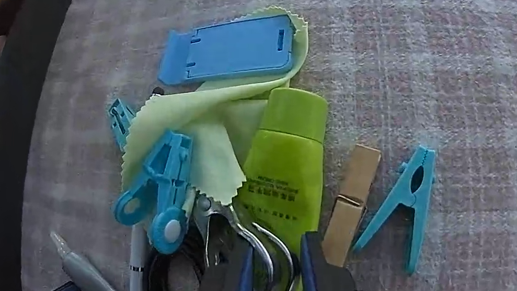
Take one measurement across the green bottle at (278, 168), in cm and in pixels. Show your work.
Physical size ≈ 3.3 cm
Opposite edges: (244, 164), (322, 175)
Size in pixels = sqrt((322 - 244)^2 + (175 - 164)^2) = 79 px
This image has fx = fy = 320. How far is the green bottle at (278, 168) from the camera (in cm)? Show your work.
Depth = focal length * physical size / size in pixels = 320 * 3.3 / 79 = 13.4 cm
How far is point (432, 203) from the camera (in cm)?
13.2
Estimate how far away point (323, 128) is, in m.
0.136
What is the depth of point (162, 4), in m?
0.197
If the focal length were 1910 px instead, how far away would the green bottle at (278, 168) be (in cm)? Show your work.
Depth = focal length * physical size / size in pixels = 1910 * 3.3 / 79 = 79.8 cm
